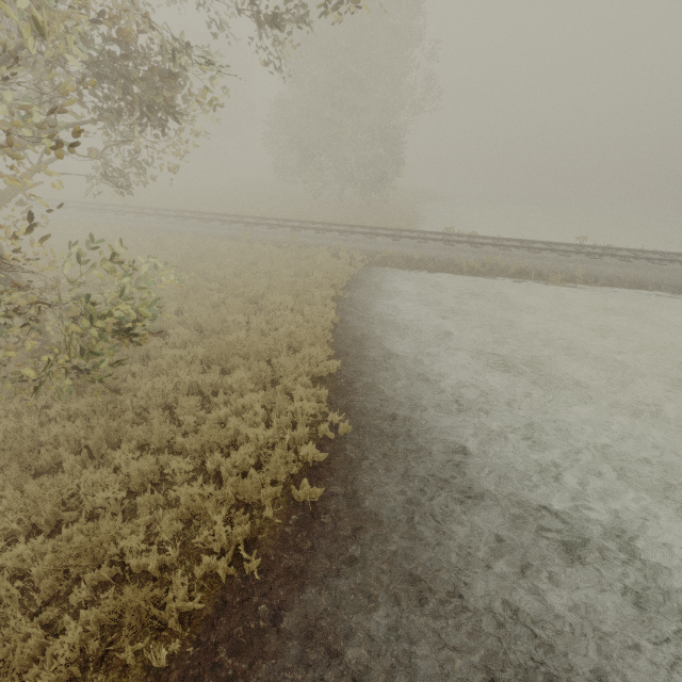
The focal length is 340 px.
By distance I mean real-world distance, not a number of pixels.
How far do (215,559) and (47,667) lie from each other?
5.92 ft

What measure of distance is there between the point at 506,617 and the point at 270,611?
3.10m

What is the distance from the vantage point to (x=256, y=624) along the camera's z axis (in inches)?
167

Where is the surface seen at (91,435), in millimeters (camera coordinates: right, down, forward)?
(-4428, 1671, 6043)

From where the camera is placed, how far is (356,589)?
15.2 ft

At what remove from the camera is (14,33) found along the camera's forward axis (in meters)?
9.37

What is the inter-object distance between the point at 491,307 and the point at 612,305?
594 cm

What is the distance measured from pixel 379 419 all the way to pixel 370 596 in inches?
135

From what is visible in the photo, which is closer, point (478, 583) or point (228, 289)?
point (478, 583)

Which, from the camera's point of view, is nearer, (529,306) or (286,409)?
(286,409)

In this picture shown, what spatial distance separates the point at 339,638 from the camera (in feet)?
13.7

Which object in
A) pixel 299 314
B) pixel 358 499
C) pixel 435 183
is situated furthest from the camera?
pixel 435 183

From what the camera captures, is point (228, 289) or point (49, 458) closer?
point (49, 458)

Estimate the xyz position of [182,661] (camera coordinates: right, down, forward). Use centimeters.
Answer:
(-181, 367, 391)

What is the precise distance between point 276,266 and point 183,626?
12617 millimetres

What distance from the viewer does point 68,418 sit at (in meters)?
7.07

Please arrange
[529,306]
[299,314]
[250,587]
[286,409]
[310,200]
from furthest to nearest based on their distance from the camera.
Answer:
1. [310,200]
2. [529,306]
3. [299,314]
4. [286,409]
5. [250,587]

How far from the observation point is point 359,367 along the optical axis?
9.19 meters

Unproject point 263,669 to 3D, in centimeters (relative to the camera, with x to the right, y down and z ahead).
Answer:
(-88, 375, 389)

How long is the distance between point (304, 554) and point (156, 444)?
11.2 ft

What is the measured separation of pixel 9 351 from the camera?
4832mm

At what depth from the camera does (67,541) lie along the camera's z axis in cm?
485
